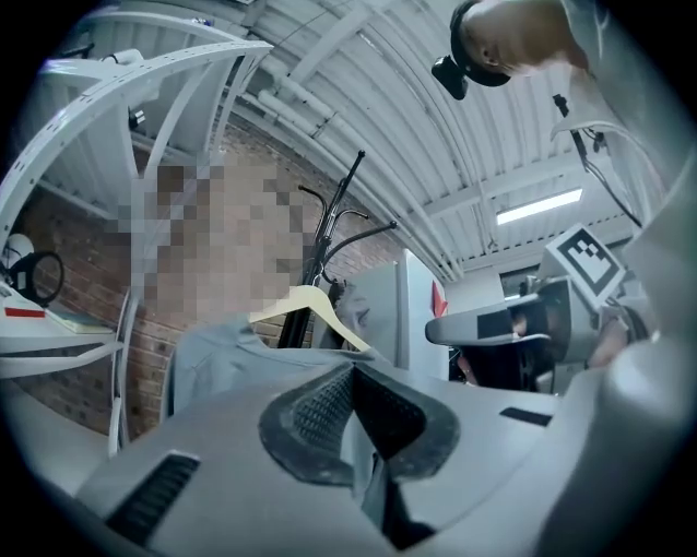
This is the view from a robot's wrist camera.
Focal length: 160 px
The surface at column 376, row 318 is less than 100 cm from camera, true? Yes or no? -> Yes.
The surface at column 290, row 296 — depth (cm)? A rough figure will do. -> Around 32 cm.
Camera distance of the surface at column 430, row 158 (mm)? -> Around 1377 mm.
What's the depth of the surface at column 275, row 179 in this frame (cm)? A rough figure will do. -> Around 97 cm.
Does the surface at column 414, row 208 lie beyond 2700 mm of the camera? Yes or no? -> No.
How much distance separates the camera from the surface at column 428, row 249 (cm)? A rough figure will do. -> Around 232 cm.
